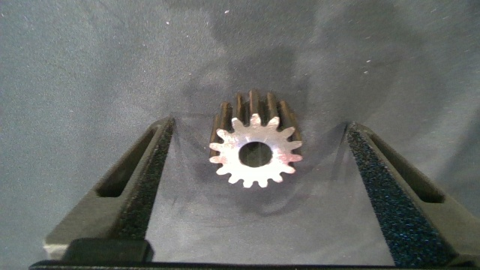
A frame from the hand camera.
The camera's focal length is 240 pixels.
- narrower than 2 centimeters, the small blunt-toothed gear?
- No
